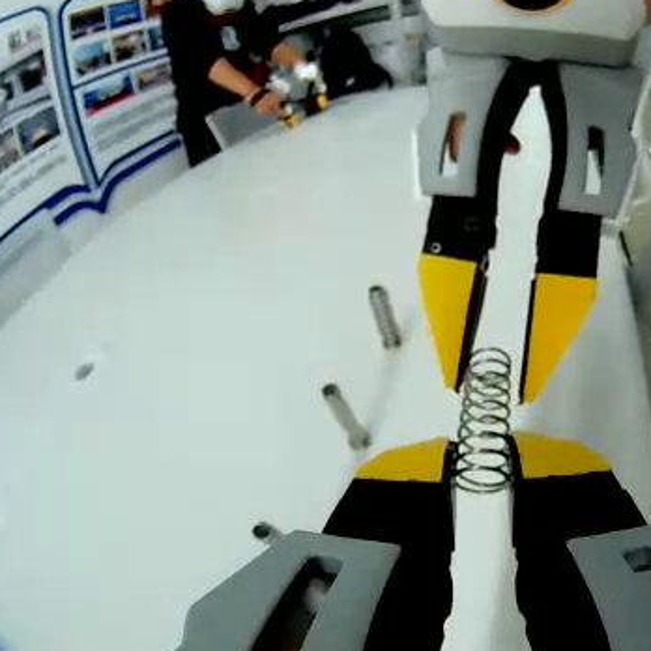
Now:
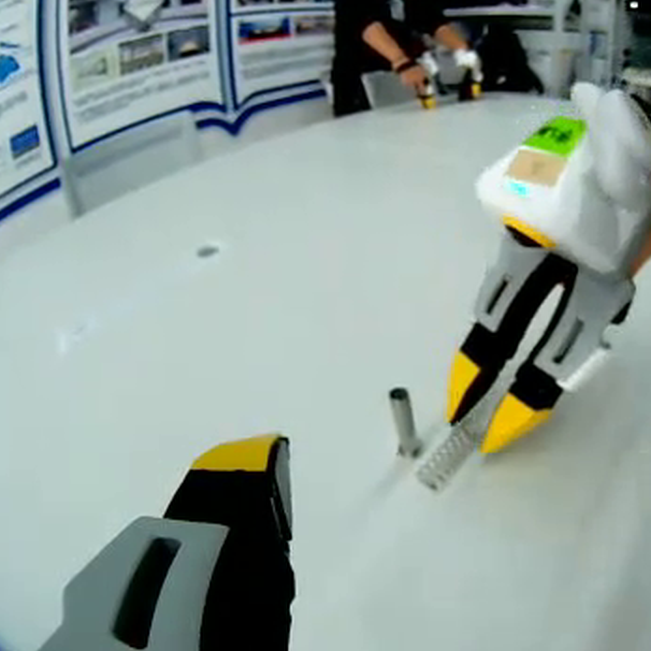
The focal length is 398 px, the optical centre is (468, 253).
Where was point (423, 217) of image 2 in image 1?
[275, 270]
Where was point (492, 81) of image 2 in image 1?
[341, 85]
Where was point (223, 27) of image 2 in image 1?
[68, 103]
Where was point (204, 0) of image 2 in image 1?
[45, 80]
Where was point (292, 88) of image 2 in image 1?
[149, 147]
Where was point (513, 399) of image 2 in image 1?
moved
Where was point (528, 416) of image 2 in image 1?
moved
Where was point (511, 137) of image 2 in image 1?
[360, 144]
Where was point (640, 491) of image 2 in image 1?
hidden
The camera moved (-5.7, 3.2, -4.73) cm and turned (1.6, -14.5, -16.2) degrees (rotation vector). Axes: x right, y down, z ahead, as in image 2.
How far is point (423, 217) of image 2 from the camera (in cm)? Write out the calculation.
Same point in image 1: (275, 270)
Lens distortion: too large to triangulate
Depth by eye ≈ 54.4 cm
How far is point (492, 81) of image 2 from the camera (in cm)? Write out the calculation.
Same point in image 1: (341, 85)
Lens distortion: too large to triangulate
Depth by eye ≈ 230.4 cm
